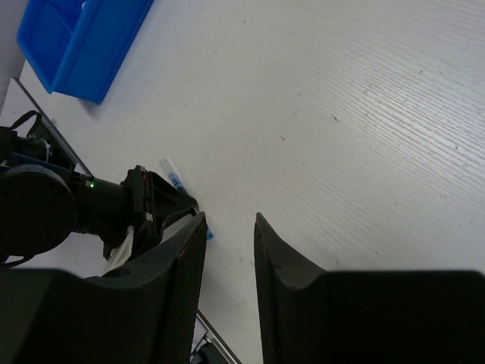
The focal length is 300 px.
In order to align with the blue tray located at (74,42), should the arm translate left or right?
left

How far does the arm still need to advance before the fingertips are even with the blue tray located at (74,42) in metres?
0.356 m

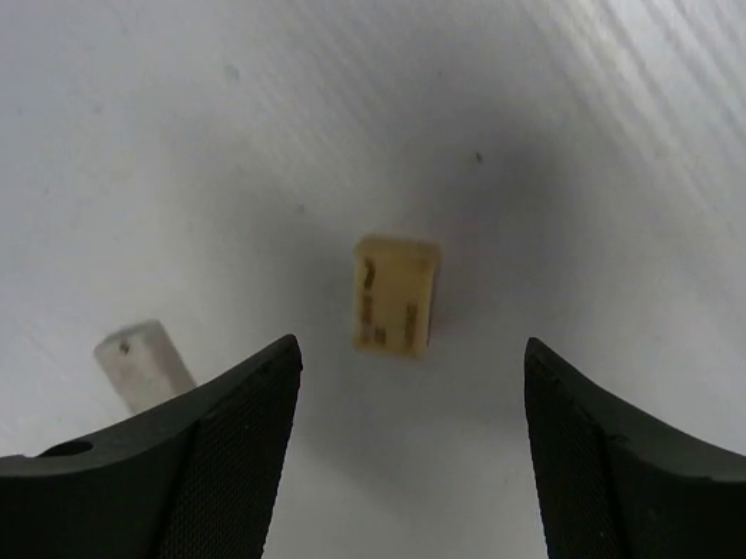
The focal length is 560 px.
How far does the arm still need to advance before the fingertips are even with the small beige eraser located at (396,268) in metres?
0.019 m

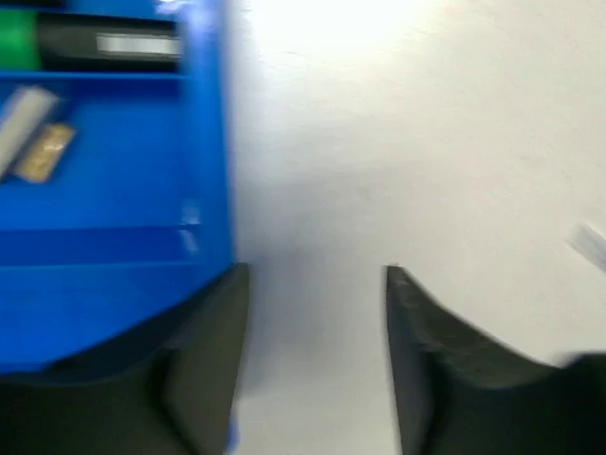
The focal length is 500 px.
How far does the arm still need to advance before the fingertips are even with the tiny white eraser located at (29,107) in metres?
0.097 m

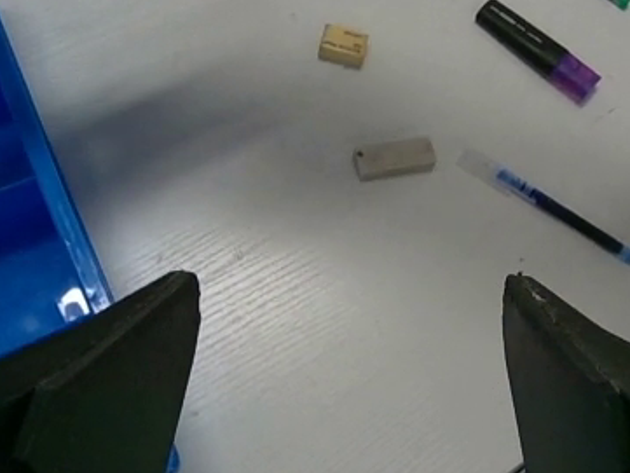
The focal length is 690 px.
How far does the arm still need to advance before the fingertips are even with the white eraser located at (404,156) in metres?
0.243 m

